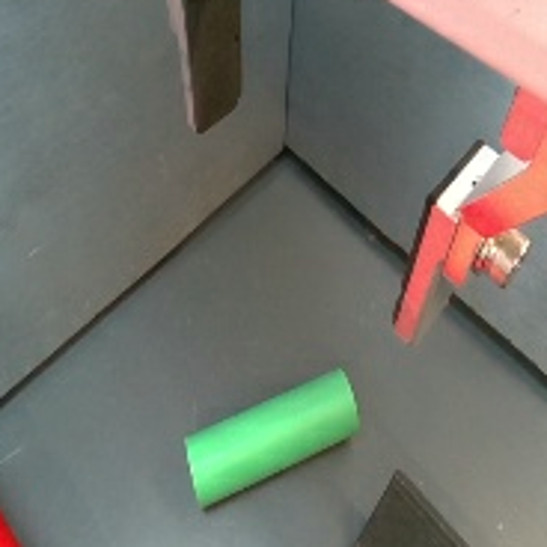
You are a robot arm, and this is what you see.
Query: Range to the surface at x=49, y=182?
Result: about 31.2 centimetres
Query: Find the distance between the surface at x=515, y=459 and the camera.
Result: about 28.8 centimetres
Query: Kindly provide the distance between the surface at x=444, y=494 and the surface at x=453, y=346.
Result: about 8.2 centimetres
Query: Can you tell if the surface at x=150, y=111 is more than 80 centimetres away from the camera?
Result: no
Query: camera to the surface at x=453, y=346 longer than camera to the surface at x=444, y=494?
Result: yes
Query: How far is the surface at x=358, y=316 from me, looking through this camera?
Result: about 33.8 centimetres
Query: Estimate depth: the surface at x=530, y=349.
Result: about 30.8 centimetres
